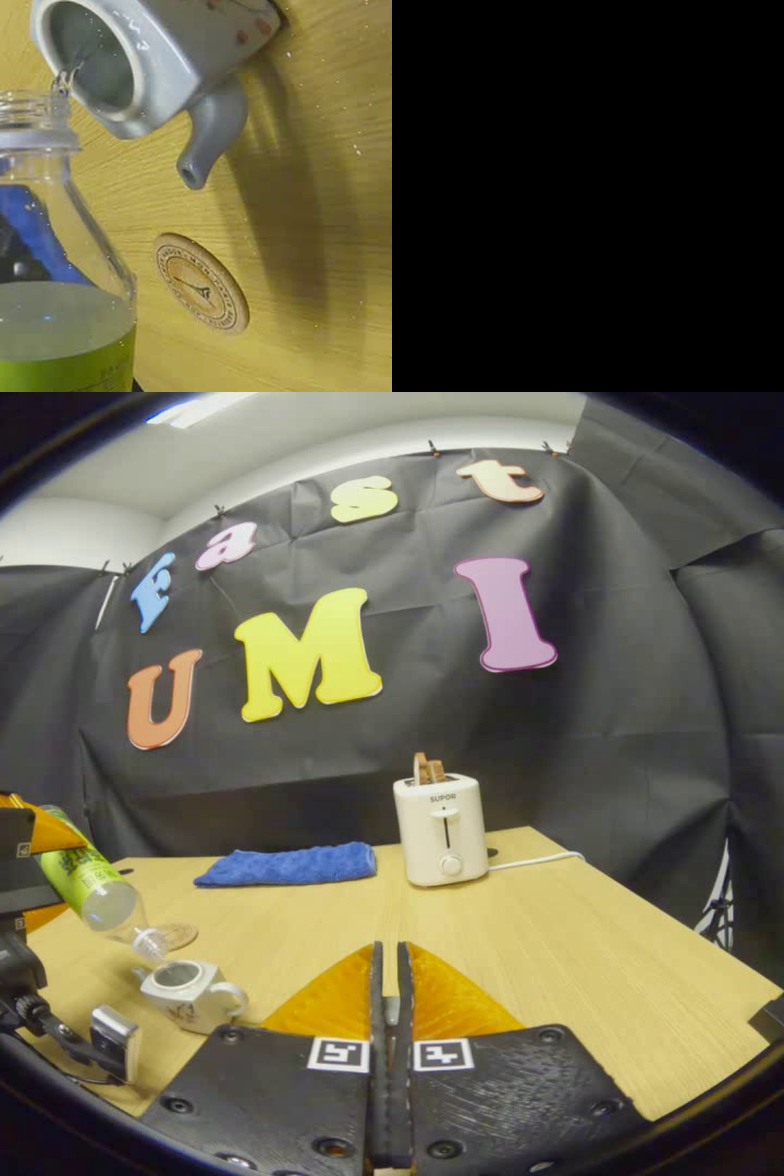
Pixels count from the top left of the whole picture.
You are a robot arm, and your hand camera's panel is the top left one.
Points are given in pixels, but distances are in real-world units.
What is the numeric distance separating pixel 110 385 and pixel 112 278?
0.100 feet

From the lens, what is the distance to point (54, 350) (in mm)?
84

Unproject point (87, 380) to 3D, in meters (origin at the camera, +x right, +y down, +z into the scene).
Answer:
(-0.023, 0.048, 0.088)

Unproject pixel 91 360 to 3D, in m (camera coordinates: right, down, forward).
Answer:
(-0.022, 0.042, 0.089)

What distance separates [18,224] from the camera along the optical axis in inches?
3.68

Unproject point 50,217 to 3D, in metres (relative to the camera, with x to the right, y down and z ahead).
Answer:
(-0.034, 0.006, 0.098)

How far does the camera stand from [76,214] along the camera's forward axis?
103 millimetres

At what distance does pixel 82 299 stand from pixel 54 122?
4.9 centimetres

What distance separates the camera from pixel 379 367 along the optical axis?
0.252 meters

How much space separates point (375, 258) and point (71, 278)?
17.2 cm

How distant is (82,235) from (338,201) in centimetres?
14.7

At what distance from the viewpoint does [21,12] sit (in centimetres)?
29.7

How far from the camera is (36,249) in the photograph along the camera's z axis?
9.2 centimetres

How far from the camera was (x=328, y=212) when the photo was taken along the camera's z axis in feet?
0.715

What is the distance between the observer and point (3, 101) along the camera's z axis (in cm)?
9.6

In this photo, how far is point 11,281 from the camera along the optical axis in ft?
0.285
